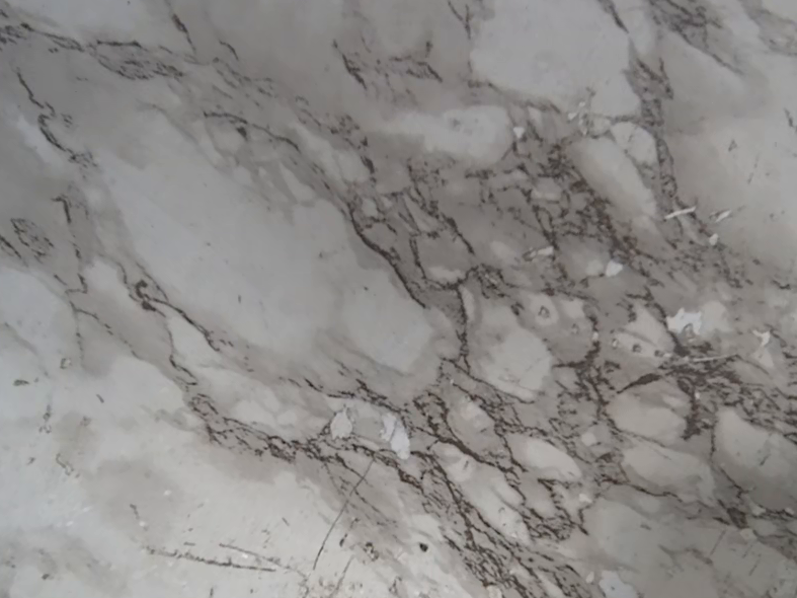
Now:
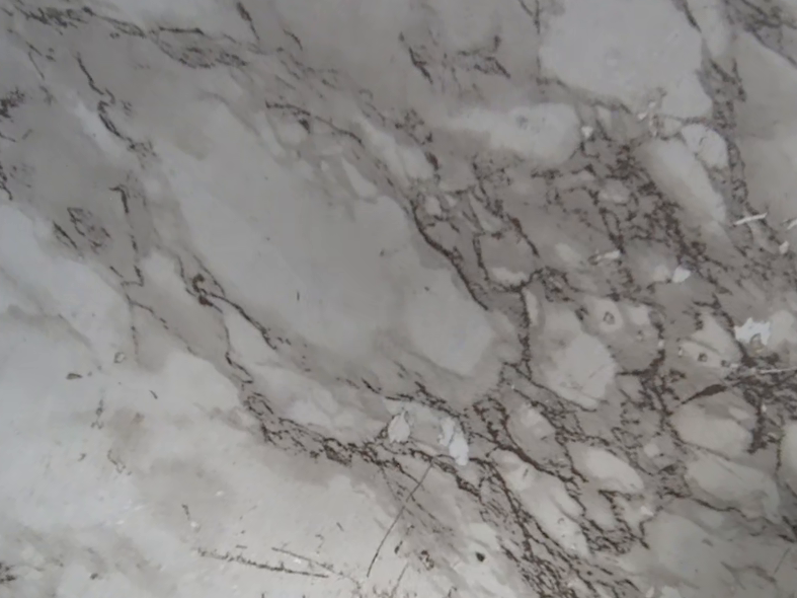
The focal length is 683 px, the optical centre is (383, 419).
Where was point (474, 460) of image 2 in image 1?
[415, 453]
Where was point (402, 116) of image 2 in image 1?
[337, 121]
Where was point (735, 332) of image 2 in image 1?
[668, 323]
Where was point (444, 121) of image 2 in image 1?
[378, 125]
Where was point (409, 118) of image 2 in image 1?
[344, 123]
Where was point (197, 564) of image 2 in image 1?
[147, 561]
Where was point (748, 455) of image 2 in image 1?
[683, 441]
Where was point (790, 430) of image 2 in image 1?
[723, 416]
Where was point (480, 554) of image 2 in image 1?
[423, 545]
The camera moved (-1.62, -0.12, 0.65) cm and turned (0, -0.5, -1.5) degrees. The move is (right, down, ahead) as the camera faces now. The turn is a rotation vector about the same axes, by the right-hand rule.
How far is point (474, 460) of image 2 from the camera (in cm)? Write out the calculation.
Same point in image 1: (415, 453)
Lens distortion: small
Corrected for the turn = (415, 453) rotated by (0, 0.5, 1.5) degrees = (420, 454)
Disparity in x = 420 − 474 = -54 px
Pixels from centre = 420 − 383 = 37 px
Depth = (focal length × move right − pixels from centre × move ahead) / disparity = (683 × (-1.62) − 37 × 0.65) / (-54) = (-1106.46 − 24.05) / (-54) = -1130.51 / (-54) = 20.9 cm
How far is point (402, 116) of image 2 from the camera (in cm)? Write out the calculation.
Same point in image 1: (337, 121)
Lens distortion: small, but non-square pixels can throw off triangulation
Estimated depth ≈ 21.1 cm
